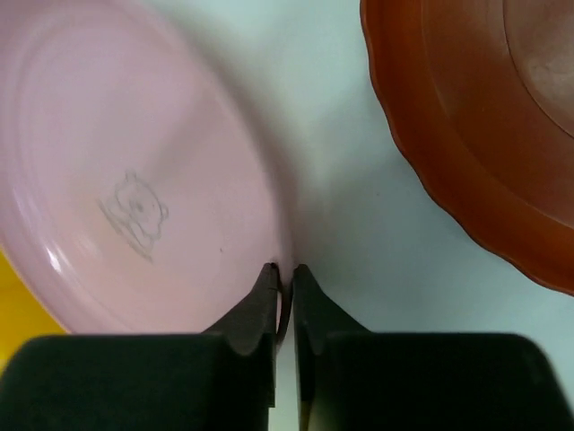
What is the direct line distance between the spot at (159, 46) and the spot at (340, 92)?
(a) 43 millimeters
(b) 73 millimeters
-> (b) 73 millimeters
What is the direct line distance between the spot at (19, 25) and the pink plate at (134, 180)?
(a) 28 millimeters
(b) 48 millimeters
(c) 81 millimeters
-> (c) 81 millimeters
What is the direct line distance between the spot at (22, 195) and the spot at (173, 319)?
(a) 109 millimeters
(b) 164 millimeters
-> (a) 109 millimeters
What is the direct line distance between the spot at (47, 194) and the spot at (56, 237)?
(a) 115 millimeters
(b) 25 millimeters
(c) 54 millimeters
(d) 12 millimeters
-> (b) 25 millimeters
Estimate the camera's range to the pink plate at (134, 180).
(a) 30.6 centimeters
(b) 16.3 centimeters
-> (b) 16.3 centimeters
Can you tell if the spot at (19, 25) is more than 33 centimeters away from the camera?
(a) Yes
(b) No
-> (b) No
